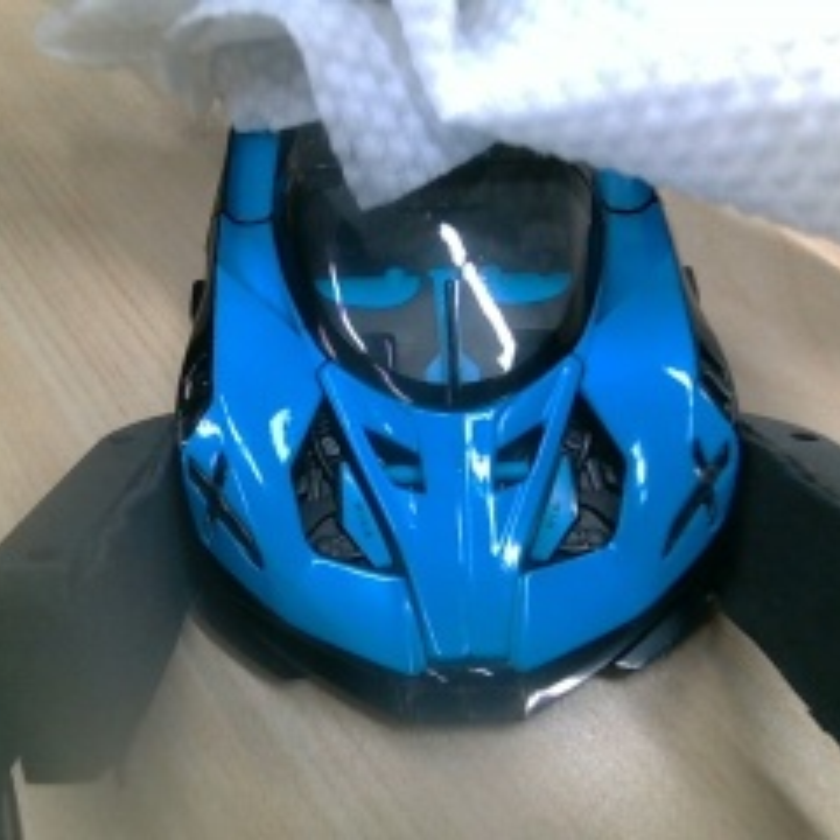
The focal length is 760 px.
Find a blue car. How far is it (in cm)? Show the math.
Pixel: (460, 446)
Edges: (181, 403), (737, 463)
Span in the image = √((737 − 181)² + (463 − 403)²) = 559 px
Physical span ≈ 6.0 cm
Distance = focal length × physical span ÷ span in the image = 760 × 6.0 ÷ 559 = 8.2 cm
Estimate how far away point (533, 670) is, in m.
0.074
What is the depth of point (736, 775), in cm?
9.1
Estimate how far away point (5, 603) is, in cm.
6.1
